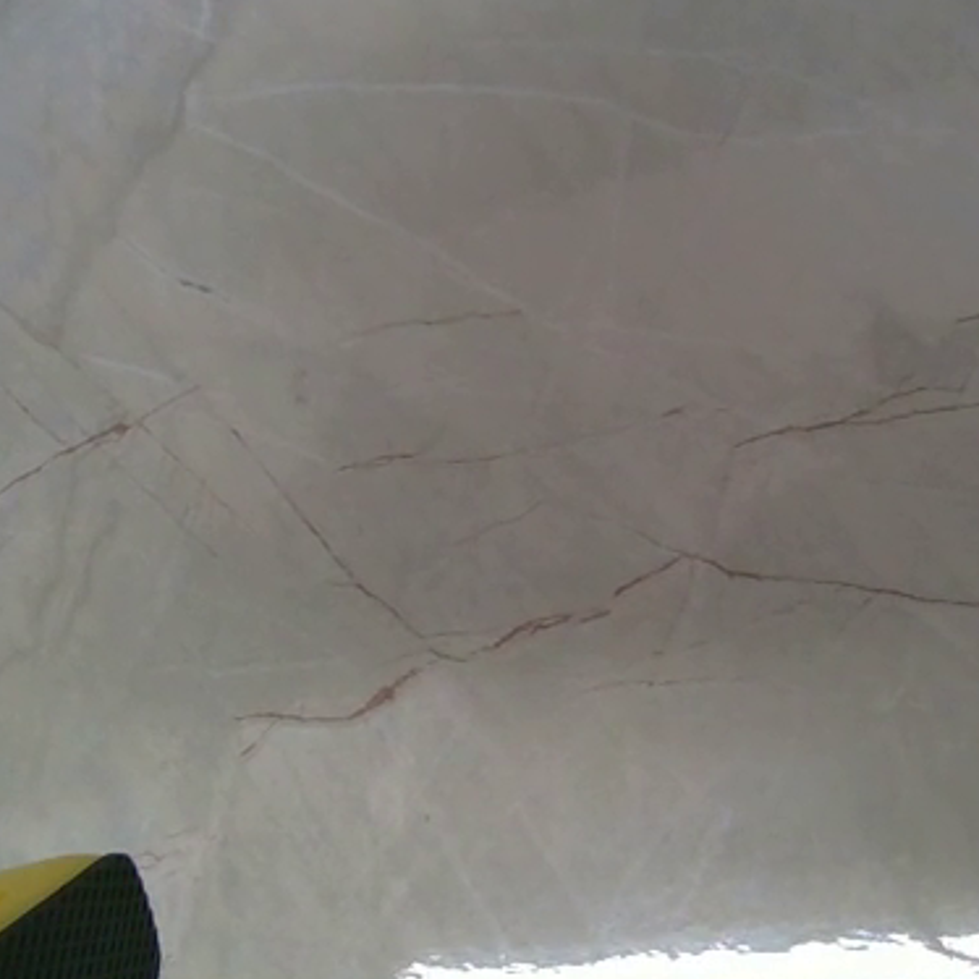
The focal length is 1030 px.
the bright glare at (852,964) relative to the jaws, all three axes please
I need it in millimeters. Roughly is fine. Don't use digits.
twenty-five millimetres right, then thirty-one millimetres down, then twenty millimetres forward
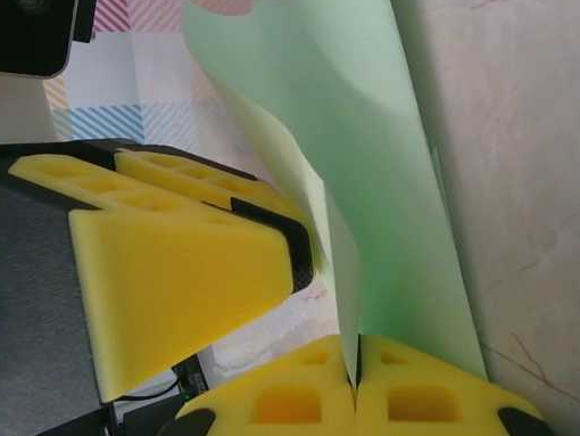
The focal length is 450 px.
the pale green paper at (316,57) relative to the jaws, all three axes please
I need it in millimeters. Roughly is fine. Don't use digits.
nine millimetres left, then fifty-five millimetres up, then thirty-three millimetres forward
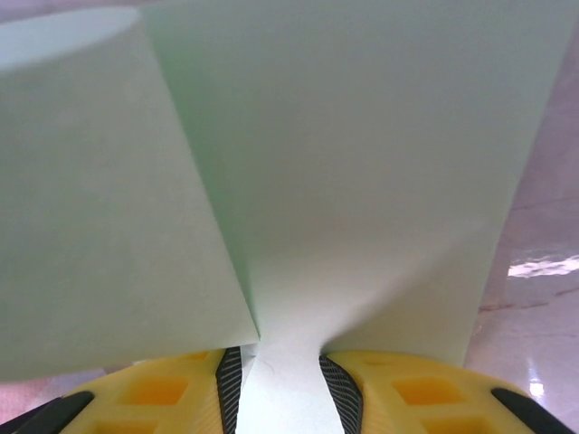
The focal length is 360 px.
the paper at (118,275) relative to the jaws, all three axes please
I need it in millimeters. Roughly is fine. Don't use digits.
thirty-five millimetres left, then thirty millimetres up, then eight millimetres back
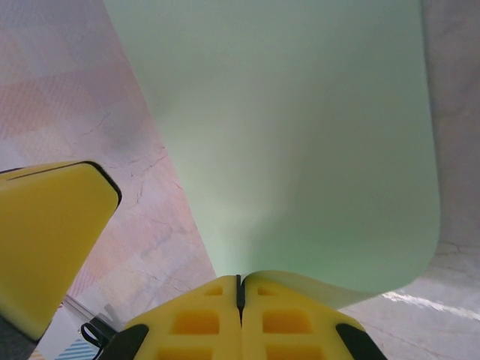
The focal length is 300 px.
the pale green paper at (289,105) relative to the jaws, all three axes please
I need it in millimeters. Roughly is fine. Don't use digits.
thirteen millimetres right, then fifty-five millimetres up, then seventeen millimetres forward
